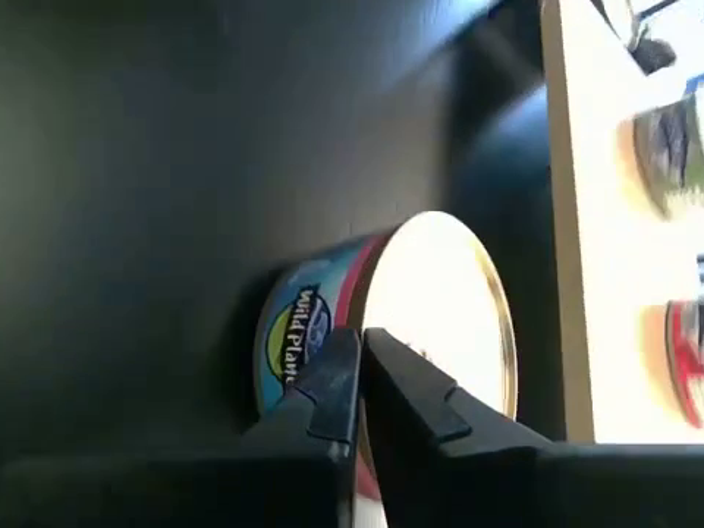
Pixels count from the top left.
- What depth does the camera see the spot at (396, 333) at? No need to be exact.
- Approx. 13 cm
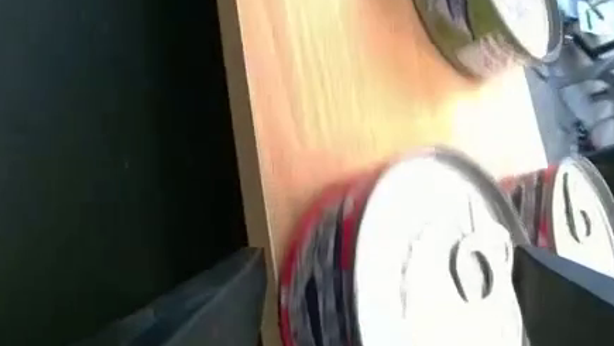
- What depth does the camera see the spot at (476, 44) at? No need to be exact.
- Approx. 19 cm
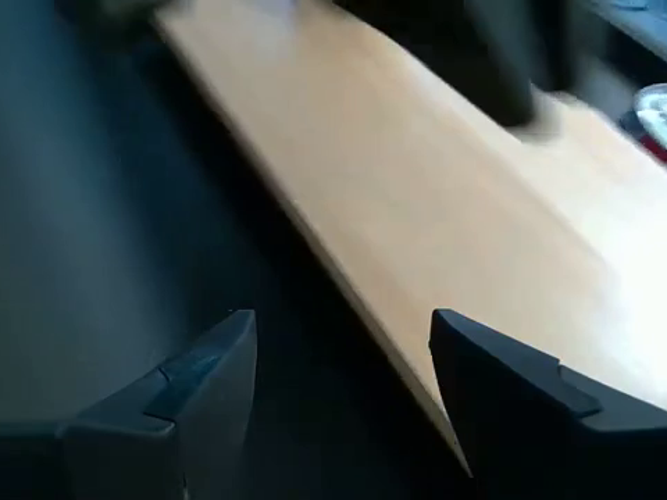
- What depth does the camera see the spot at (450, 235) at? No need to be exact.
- Approx. 20 cm
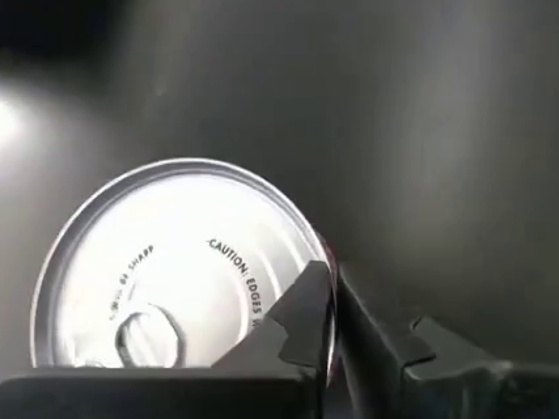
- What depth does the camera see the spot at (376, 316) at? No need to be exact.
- Approx. 7 cm
